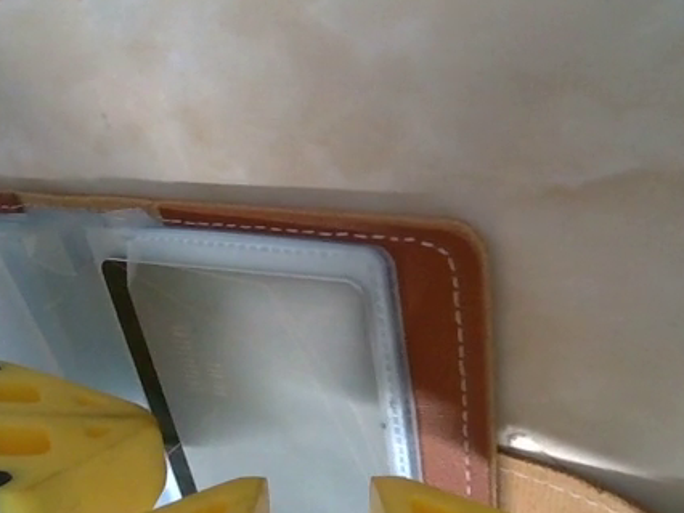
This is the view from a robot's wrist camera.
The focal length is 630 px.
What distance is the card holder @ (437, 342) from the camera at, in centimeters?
Its depth is about 9.5 cm.
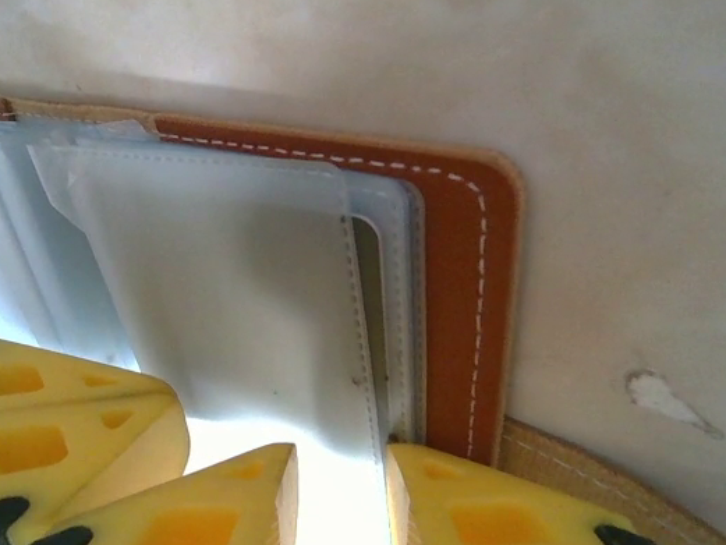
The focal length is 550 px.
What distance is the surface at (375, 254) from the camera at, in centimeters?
Its depth is about 7.4 cm.
